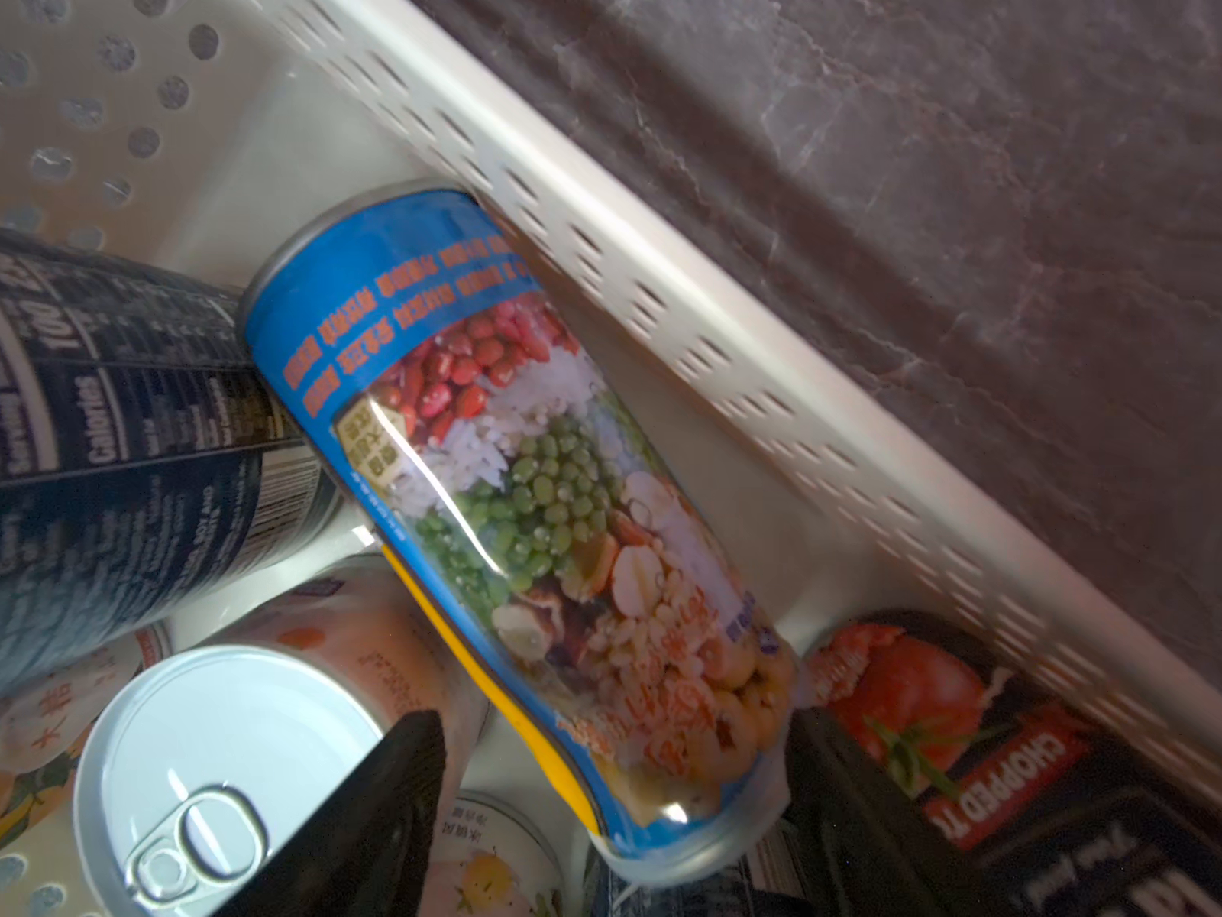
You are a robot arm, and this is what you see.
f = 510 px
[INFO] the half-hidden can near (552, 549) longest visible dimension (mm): 143
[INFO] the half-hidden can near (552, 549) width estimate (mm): 59
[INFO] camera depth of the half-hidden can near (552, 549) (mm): 100
